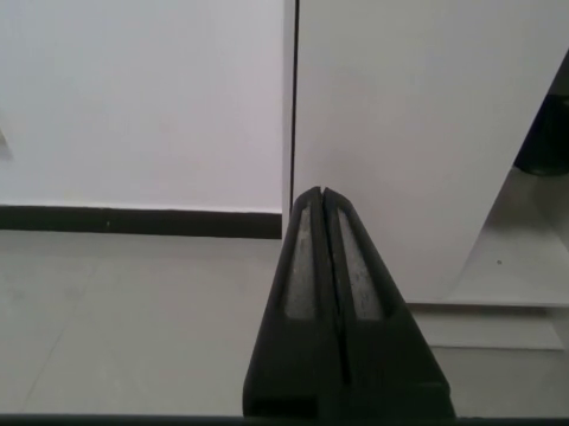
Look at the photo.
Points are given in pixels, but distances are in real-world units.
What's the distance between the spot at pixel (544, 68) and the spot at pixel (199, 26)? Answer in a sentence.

I get 0.486 metres.

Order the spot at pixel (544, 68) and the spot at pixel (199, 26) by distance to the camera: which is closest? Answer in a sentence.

The closer one is the spot at pixel (544, 68).

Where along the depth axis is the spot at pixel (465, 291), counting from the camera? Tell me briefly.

Somewhere near 0.626 metres.

